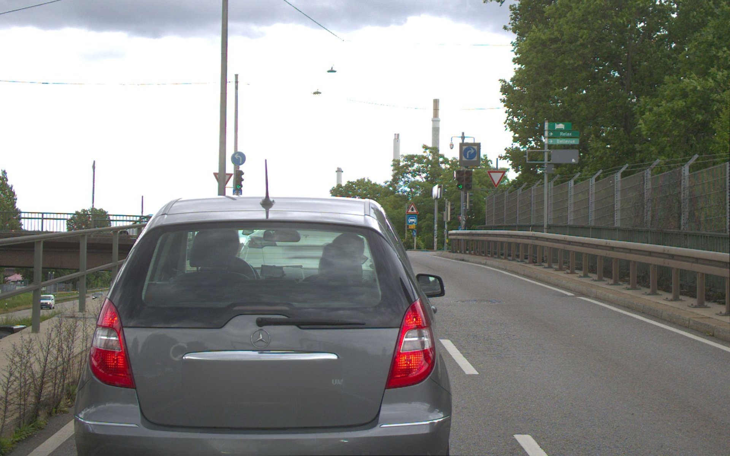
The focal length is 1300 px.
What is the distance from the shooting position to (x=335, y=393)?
5.75m

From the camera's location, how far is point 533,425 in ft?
30.5

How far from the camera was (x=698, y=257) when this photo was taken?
18.4 metres

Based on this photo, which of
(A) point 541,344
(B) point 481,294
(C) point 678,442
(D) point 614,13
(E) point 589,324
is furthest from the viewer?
(D) point 614,13

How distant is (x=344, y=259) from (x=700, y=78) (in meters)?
28.3

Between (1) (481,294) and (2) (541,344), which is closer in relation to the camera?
(2) (541,344)

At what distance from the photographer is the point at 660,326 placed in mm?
17136

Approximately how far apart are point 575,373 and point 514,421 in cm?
281

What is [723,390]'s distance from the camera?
11183 mm

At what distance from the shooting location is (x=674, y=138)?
32282 millimetres

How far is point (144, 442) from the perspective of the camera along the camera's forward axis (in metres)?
5.63

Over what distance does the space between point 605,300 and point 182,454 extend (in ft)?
55.3

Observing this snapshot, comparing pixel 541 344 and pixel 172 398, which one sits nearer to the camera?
pixel 172 398

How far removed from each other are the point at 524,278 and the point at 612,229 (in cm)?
218

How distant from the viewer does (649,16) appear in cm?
3591

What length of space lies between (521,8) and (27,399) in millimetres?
38214

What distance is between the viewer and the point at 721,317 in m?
17.0

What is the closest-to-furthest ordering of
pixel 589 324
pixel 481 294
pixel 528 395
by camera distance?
pixel 528 395 < pixel 589 324 < pixel 481 294

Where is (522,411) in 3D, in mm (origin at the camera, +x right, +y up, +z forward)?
(1210, -1415, 9848)

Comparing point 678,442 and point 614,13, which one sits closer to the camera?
point 678,442

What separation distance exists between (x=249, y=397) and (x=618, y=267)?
71.3ft

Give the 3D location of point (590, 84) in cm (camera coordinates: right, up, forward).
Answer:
(643, 389, 3681)

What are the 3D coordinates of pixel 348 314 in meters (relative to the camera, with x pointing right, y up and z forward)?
(-0.06, -0.41, 5.97)
